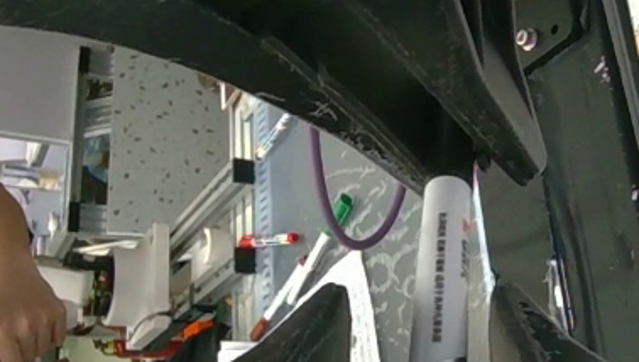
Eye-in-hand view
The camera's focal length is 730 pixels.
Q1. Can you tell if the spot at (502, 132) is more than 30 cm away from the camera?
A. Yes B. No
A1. B

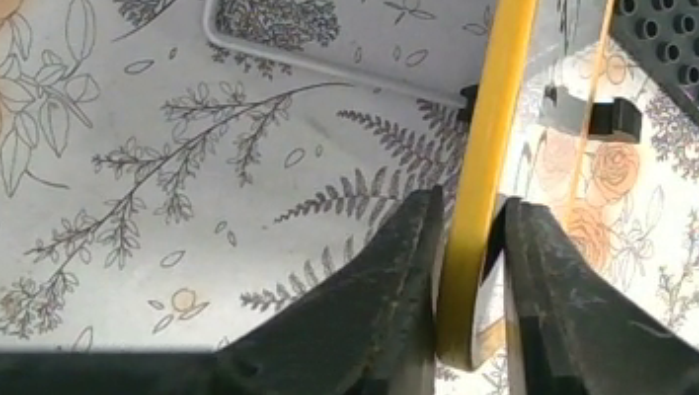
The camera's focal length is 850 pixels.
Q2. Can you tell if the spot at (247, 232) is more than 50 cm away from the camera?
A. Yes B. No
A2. B

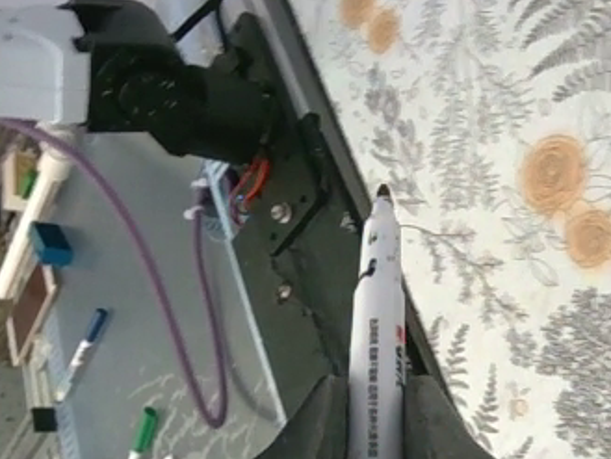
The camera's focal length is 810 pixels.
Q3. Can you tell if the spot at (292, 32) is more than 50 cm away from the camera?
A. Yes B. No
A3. A

